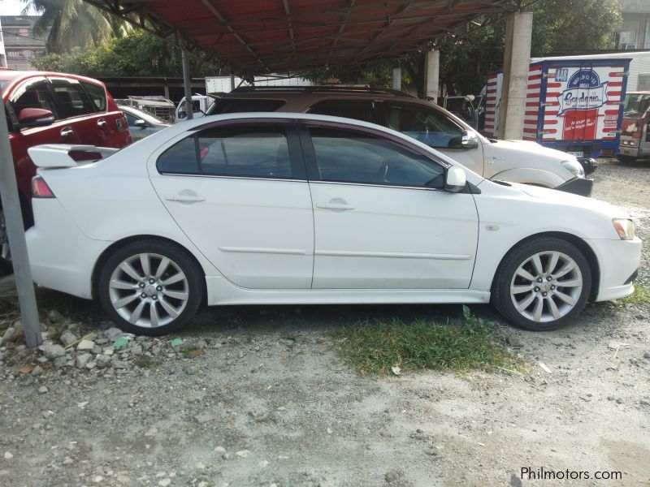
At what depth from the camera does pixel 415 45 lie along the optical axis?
12.7 m

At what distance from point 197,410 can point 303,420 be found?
608 millimetres

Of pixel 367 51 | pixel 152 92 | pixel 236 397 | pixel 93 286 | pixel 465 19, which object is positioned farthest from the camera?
pixel 152 92

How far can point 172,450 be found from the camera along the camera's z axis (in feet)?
9.01

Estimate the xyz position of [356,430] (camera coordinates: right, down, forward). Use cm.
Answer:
(17, 101, 294)

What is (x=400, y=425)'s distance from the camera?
299 cm

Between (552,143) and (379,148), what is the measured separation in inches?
414

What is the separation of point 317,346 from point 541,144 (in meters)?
11.1

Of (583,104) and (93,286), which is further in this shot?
(583,104)

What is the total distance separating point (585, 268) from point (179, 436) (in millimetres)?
3108

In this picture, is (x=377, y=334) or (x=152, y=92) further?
(x=152, y=92)

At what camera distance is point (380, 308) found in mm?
4582

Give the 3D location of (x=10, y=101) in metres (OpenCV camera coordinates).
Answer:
(-2.95, -1.34, 5.12)

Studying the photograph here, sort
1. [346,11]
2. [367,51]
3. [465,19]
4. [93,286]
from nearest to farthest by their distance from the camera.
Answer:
1. [93,286]
2. [346,11]
3. [465,19]
4. [367,51]

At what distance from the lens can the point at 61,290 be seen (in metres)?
3.96

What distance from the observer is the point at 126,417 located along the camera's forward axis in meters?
3.02

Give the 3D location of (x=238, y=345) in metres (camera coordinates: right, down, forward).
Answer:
(-0.62, 0.73, 3.91)

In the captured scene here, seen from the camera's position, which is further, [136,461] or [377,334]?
[377,334]

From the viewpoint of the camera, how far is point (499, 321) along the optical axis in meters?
4.33

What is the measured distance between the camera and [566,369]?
12.0 feet

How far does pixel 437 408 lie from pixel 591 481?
0.85 meters

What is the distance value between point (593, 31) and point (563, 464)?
80.0ft

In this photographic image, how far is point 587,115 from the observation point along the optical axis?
13.3 metres
